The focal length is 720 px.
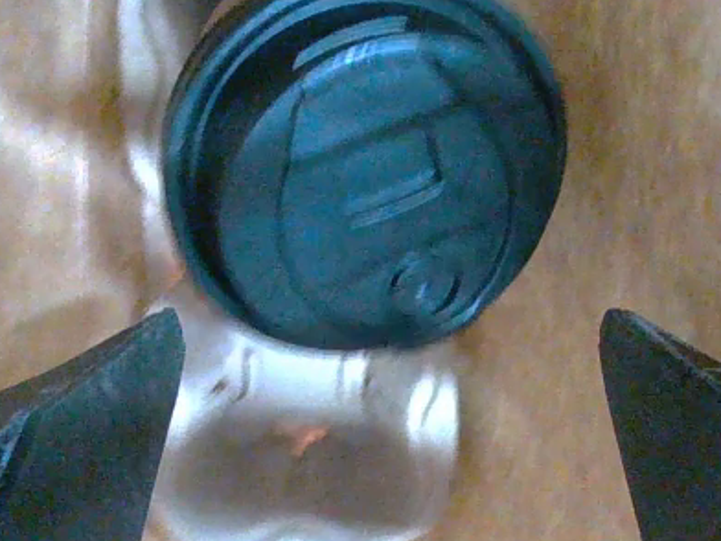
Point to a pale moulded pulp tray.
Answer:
(311, 492)

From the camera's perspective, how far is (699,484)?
101 mm

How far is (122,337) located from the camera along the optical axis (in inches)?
5.15

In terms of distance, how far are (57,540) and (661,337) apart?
0.325 feet

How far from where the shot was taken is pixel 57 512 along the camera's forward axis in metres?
0.099

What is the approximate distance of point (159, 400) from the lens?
0.461 feet

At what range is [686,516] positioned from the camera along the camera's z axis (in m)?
0.106

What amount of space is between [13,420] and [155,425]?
4.7 centimetres

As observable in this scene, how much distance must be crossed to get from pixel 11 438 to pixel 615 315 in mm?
107

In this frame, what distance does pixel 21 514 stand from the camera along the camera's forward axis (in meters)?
0.090

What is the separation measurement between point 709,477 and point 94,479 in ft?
0.294

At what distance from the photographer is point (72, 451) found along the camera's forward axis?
0.341 ft

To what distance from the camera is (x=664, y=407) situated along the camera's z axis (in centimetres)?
11.4

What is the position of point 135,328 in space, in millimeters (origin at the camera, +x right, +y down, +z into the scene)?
(-41, 11, 135)

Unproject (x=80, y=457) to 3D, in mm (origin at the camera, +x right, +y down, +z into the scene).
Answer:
(-40, 27, 106)
